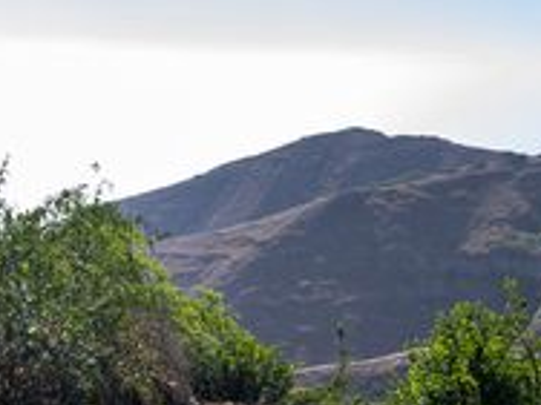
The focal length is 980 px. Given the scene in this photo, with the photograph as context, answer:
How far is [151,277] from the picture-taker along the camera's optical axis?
43.2 ft

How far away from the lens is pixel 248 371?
55.4 feet

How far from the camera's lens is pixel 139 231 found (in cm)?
1362

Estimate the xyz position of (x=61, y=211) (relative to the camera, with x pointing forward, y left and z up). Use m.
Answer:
(12.50, 2.41, -0.13)

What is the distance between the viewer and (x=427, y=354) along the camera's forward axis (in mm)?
11457

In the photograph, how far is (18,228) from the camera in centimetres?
1095

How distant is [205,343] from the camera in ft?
54.4

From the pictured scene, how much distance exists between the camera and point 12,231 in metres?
10.8

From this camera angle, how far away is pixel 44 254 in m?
10.5

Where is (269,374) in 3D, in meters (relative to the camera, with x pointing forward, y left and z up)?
(17.04, -0.01, -2.98)

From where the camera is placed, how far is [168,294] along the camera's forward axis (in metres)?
13.1
